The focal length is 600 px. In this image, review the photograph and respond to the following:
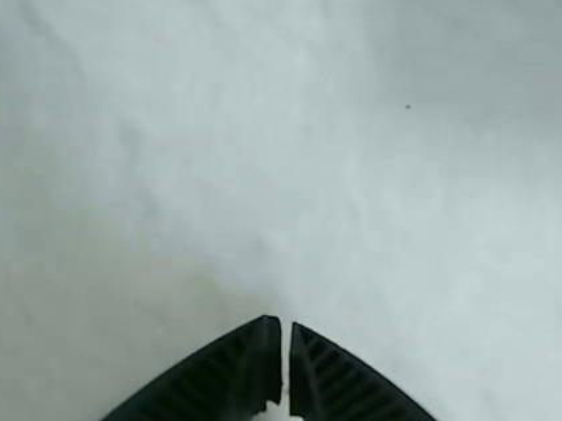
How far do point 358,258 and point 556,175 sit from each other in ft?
0.170

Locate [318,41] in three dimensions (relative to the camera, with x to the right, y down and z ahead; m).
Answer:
(0.009, -0.041, 0.150)

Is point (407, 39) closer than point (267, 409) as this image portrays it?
No

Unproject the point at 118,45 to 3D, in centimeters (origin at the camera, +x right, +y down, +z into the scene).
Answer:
(-3.9, -4.0, 15.1)

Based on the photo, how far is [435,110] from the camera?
0.146m

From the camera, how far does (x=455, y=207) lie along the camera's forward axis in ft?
0.464

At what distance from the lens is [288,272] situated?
0.459 feet

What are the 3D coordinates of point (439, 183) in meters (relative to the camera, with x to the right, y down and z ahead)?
(0.038, -0.007, 0.143)

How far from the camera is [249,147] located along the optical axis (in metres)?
0.145

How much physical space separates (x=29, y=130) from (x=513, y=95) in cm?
11.7

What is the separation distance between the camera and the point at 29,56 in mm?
151

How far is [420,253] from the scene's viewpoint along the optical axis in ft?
0.458

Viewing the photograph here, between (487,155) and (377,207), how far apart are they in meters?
0.030

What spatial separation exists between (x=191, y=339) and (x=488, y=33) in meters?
0.103

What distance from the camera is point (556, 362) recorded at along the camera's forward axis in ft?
0.441

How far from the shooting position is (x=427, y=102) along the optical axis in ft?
0.479

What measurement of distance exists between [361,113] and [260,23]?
3.3 cm

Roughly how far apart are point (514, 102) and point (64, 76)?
109 mm

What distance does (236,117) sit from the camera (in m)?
0.147
